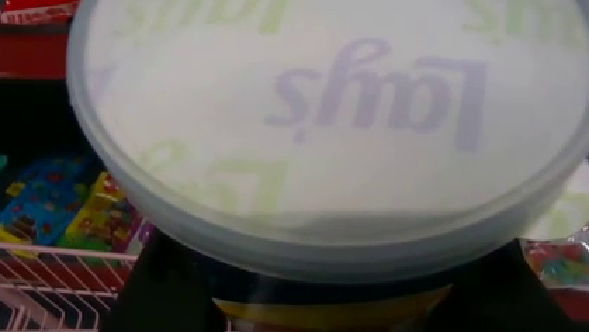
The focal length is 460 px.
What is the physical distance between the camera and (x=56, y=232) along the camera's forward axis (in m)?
0.72

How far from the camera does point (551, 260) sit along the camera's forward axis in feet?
2.24

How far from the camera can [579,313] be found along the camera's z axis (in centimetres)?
67.6

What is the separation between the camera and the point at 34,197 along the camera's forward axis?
761mm

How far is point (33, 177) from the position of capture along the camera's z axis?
0.80 metres

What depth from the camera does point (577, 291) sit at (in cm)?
66.2

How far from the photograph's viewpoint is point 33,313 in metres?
0.59

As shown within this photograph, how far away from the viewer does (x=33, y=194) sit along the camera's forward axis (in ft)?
2.50

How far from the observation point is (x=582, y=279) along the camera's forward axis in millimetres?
669
